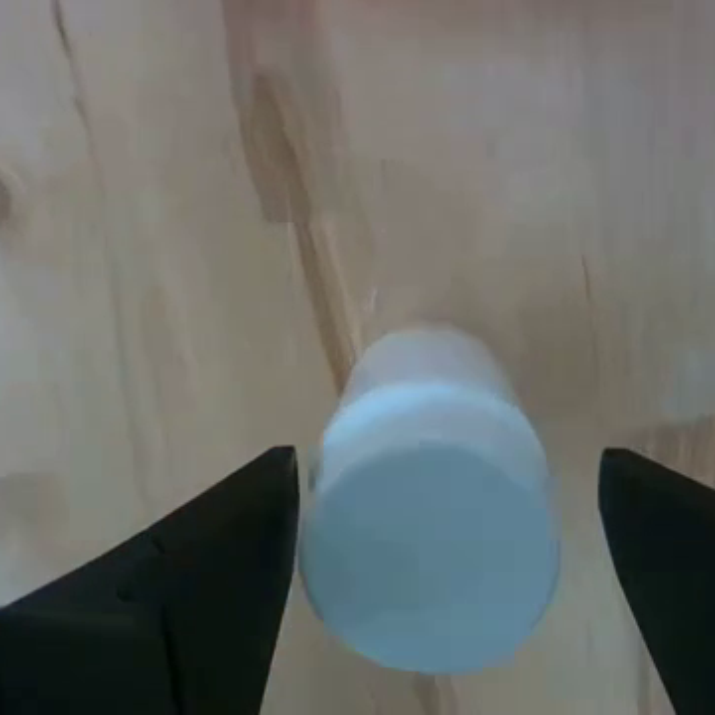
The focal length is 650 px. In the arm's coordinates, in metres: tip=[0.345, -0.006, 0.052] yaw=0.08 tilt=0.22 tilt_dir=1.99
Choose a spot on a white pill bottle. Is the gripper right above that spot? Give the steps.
White pill bottle: pixel (428, 505)
Going straight down, the gripper lands at: (452, 476)
Offset right in the picture: about -0.003 m
Offset up in the picture: about 0.004 m
Picture right, in the arm's axes = (cos(yaw), sin(yaw)) = (cos(0.08), sin(0.08)) = (0.997, 0.080)
Picture up, in the arm's axes = (-sin(yaw), cos(yaw)) = (-0.080, 0.997)
Move = offset right * picture right + offset up * picture up = -0.003 * (0.997, 0.080) + 0.004 * (-0.080, 0.997) = (-0.003, 0.004) m
Goal = tip + move = (0.345, -0.006) + (-0.003, 0.004) = (0.342, -0.002) m
Length of the move = sqrt((-0.003)^2 + 0.004^2) = 0.005 m
Lined up (within 0.02 m)? 0.005 < 0.02, so yes
